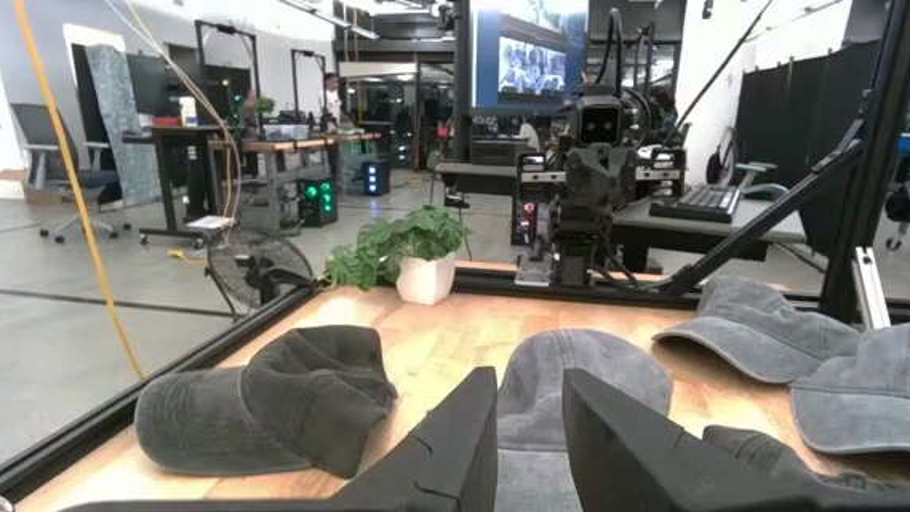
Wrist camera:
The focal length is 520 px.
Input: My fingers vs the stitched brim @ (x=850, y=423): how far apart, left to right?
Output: 26.9cm to the right
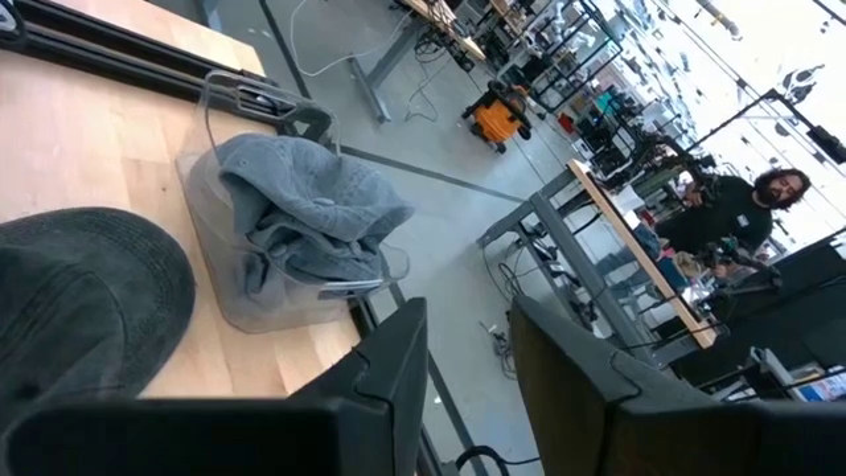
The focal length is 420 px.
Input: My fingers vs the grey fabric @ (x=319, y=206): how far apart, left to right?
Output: 9.5cm to the left
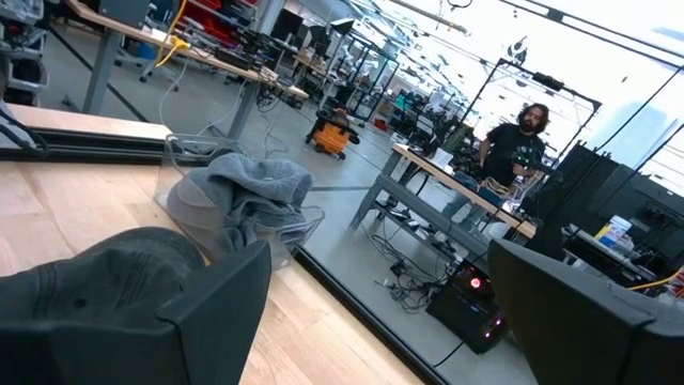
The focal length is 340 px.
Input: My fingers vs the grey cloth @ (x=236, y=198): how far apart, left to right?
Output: 15.7cm to the left
